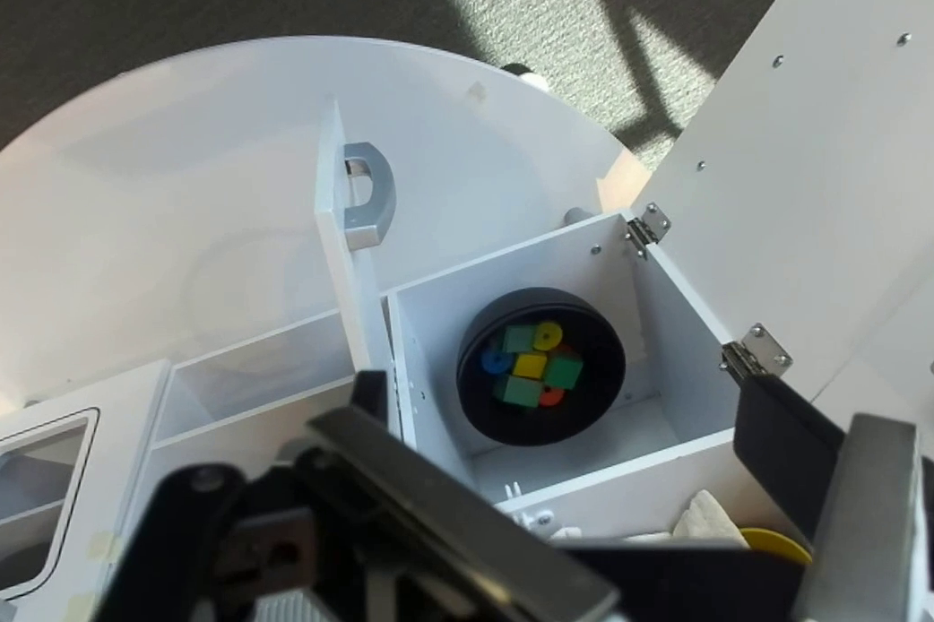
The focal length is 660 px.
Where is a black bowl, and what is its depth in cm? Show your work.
Pixel: (516, 426)
Endpoints: (457, 367), (625, 367)
Size in the image = 625 - 457 = 168 px
True size ≈ 17.0 cm
Depth = focal length × true size / size in the image = 660 × 17.0 / 168 = 66.8 cm
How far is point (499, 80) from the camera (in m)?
0.64
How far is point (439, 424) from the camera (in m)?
0.69
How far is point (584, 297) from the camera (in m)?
0.70
